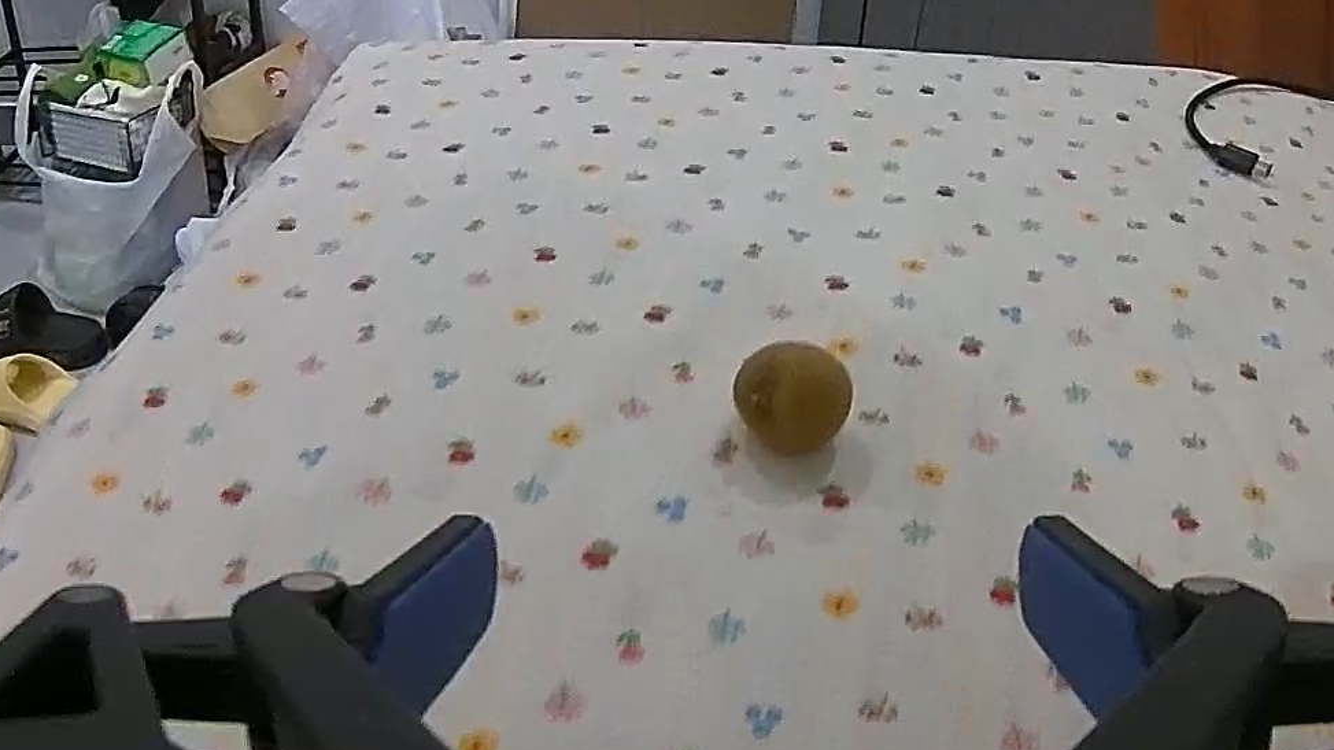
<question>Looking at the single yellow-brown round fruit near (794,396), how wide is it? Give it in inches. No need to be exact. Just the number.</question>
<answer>1</answer>
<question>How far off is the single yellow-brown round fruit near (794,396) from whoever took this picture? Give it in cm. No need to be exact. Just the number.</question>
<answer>24</answer>
